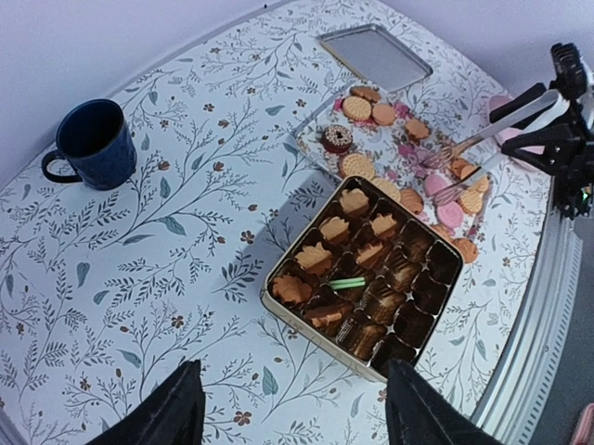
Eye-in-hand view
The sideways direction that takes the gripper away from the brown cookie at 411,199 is left.
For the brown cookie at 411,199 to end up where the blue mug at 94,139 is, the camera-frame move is 426 millimetres to the left, 78 millimetres up and 72 millimetres back.
